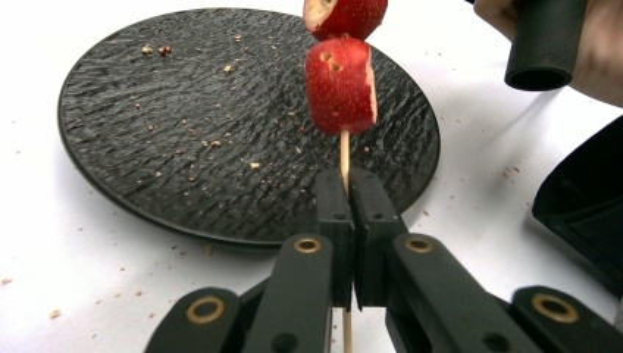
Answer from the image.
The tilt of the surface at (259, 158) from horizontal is 4 degrees.
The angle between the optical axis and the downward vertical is 42 degrees.
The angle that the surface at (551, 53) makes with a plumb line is 50 degrees.
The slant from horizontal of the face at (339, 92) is 62 degrees.
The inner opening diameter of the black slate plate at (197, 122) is 8 inches.
